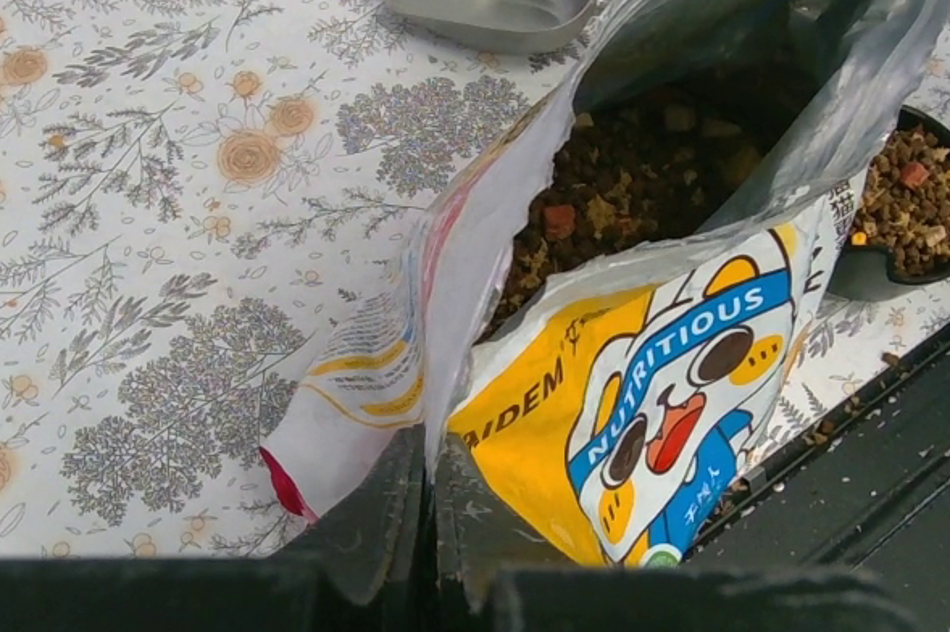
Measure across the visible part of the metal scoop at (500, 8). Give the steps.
Real span ~ 13.7 cm
Opposite edges: (389, 8), (591, 8)
Span in the image = 591 - 389 = 202 px
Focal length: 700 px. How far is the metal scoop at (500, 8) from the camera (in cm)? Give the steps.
Depth = focal length * real span / span in the image = 700 * 13.7 / 202 = 47.5 cm
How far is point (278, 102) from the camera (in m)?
0.459
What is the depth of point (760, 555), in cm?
40.0
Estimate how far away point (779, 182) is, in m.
0.173
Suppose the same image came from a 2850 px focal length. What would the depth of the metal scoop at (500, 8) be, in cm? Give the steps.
Depth = focal length * real span / span in the image = 2850 * 13.7 / 202 = 193.3 cm
